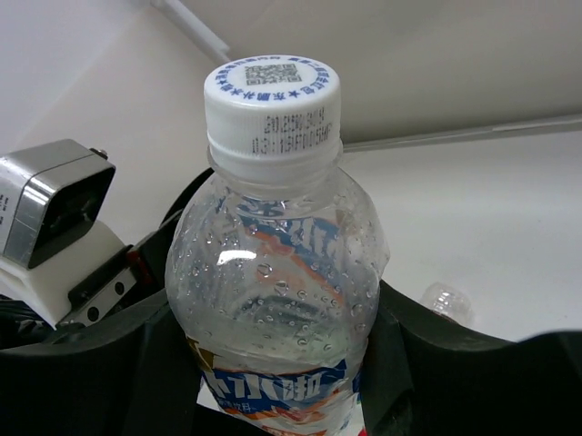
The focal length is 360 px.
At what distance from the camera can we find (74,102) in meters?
0.76

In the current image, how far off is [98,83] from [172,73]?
0.17 metres

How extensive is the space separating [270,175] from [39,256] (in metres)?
0.12

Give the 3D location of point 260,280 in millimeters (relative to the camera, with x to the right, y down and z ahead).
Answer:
(-7, 13, 81)

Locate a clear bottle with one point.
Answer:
[273, 254]

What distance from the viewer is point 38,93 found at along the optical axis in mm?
722

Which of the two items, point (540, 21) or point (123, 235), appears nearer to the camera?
point (540, 21)

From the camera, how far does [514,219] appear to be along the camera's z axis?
509mm

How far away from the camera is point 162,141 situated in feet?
2.82

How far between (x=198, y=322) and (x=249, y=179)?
0.04 meters

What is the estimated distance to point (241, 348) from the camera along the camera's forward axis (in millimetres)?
83

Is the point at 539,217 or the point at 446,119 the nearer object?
the point at 539,217

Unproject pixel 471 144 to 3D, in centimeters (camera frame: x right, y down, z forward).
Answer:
(32.3, -13.7, 64.5)

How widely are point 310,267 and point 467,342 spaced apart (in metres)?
0.04

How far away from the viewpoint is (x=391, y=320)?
0.08 m

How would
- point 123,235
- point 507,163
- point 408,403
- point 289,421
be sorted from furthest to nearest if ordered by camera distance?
point 123,235 > point 507,163 > point 289,421 > point 408,403

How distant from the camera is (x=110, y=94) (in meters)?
0.79

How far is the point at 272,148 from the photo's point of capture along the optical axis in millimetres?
72
